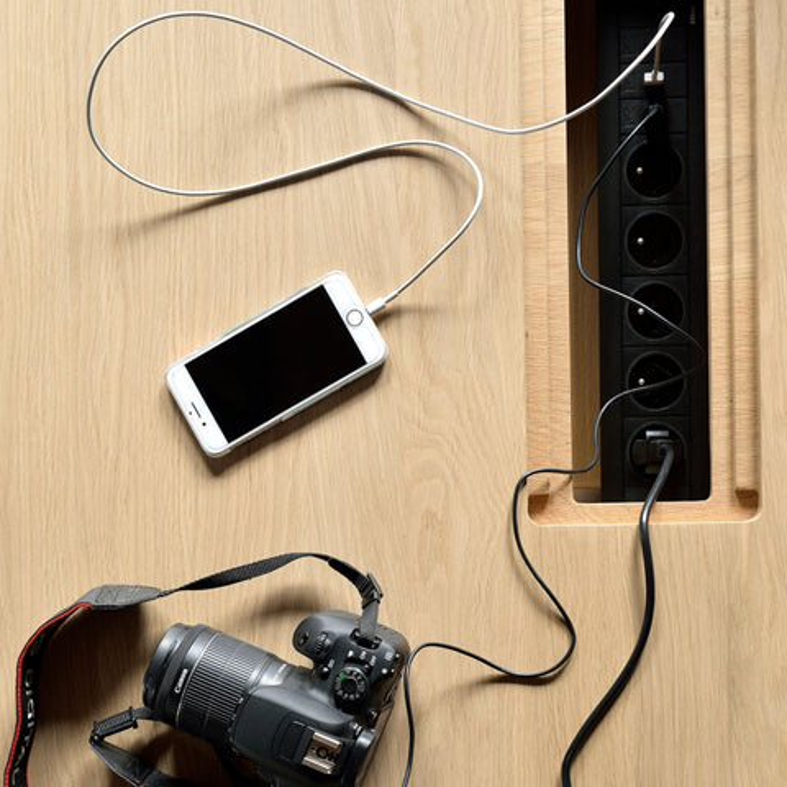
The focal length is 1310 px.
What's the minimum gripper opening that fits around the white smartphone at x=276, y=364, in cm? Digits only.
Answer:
6.9
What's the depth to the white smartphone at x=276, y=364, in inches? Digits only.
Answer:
34.8
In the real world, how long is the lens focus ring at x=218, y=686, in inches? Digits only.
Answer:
2.6
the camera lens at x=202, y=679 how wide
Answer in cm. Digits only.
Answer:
7.9
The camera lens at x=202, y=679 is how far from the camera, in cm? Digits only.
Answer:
83.0
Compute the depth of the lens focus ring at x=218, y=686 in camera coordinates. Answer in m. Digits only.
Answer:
0.829
